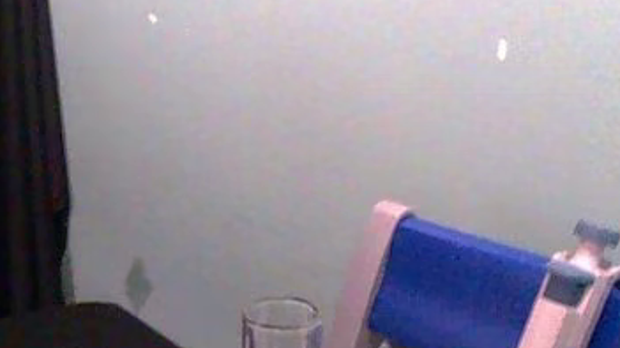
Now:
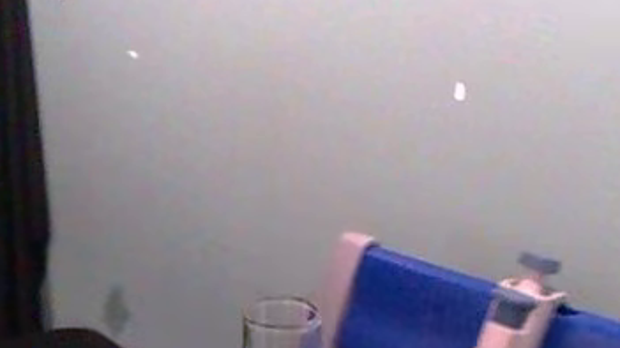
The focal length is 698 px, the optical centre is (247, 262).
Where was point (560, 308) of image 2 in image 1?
[618, 283]
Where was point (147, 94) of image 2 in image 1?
[167, 60]
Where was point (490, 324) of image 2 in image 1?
[541, 301]
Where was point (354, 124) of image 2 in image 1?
[386, 87]
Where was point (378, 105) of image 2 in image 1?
[413, 66]
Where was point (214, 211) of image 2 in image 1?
[238, 181]
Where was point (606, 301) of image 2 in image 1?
out of view
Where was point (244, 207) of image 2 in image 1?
[269, 177]
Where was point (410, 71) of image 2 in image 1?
[448, 28]
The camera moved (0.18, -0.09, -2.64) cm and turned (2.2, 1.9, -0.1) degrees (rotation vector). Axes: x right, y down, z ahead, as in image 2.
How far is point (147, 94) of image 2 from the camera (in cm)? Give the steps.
Same point in image 1: (167, 60)
Lens distortion: small
Corrected for the turn = (167, 60) rotated by (-2.2, -1.9, 0.1) degrees = (145, 88)
Shift in y = 88 - 94 = -6 px, too small to triangulate
Depth ~ 78.5 cm
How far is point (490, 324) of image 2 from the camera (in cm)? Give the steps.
Same point in image 1: (541, 301)
Lens distortion: small
Corrected for the turn = (541, 301) rotated by (-2.2, -1.9, 0.1) degrees = (515, 328)
Shift in x = 515 - 490 = 25 px
Pixels from centre = 515 - 247 = 268 px
Depth = (focal length * move right - pixels from centre * move ahead) / shift = (698 * 0.18 - 268 * (-2.64)) / 25 = (125.64 - (-707.52)) / 25 = 833.16 / 25 = 33.3 cm
